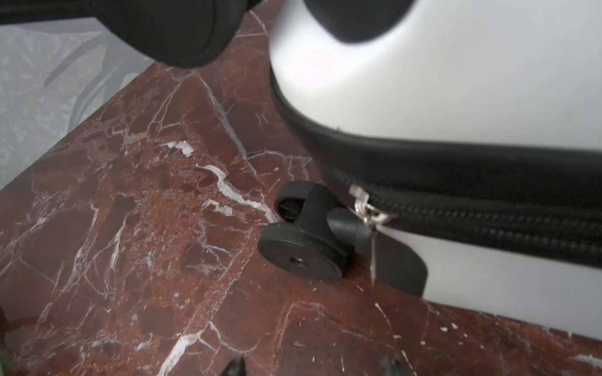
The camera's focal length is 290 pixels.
(1) Please compute the straight-line distance between the small wheel at <300, 255> and the spot at <81, 153>. No need to be exact. Don't use digits.
Solution: Thirty-eight centimetres.
(2) Length of the straight line joining the spot at <210, 78> and the spot at <151, 295>? No need to be exact. Don't use digits.
Solution: Twenty-eight centimetres.
(3) If I'm looking through this camera, how far away is the spot at <115, 369>? No need to be exact. Don't use digits.
Solution: Twenty-one centimetres.
(4) Depth of the small wheel at <300, 255> from the viewer? No need to be exact. Don't use digits.
Solution: Seventeen centimetres.
(5) Let me know the depth of the spot at <81, 153>. No need to be exact. Don't use digits.
Solution: Forty centimetres.
